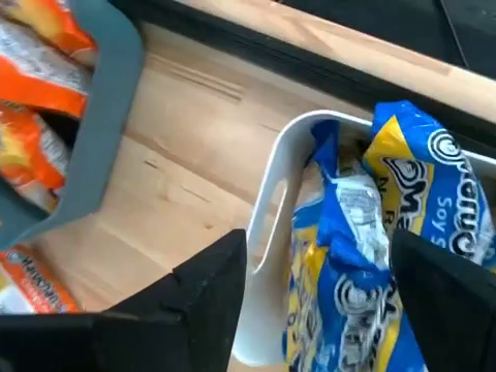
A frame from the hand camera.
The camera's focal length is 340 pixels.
Query: Given the orange packet near (1, 130), is the red Maruchan noodle packet near (4, 60) down or up from it in the picture?
Result: Up.
Query: is the white bin near (266, 305) right of my fingertips? True or false?
Result: False.
Query: To reach the red Maruchan noodle packet near (4, 60), does the white bin near (266, 305) need to go left or right, judging by the image?
Result: Left.
